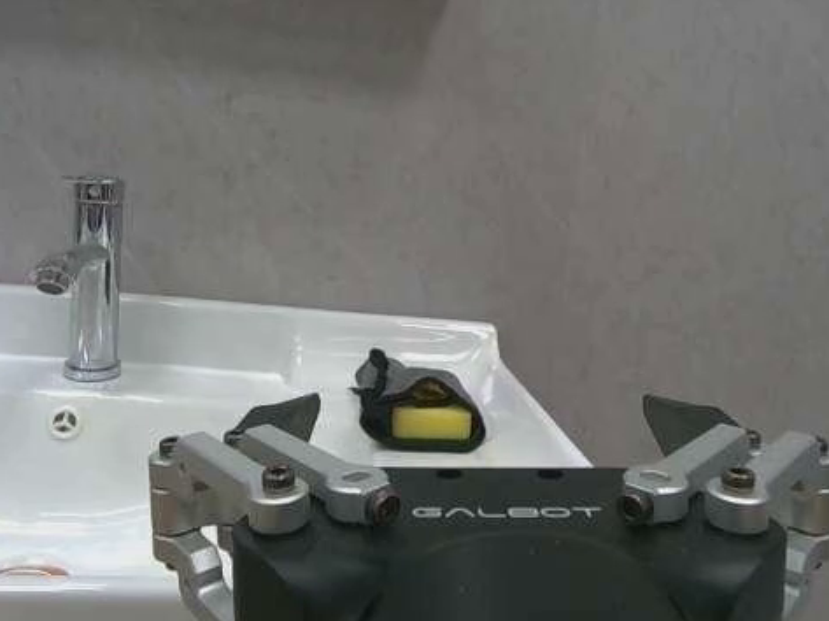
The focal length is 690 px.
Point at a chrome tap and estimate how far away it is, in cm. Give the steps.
Pixel: (92, 278)
Opposite edges: (76, 379), (78, 178)
Span in the image = √((78 − 76)² + (379 − 178)²) = 201 px
True span ≈ 19.1 cm
Distance from the camera = focal length × true span / span in the image = 690 × 19.1 / 201 = 65.6 cm
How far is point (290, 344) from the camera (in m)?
0.722
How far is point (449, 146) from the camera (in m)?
0.752
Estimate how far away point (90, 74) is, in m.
0.690
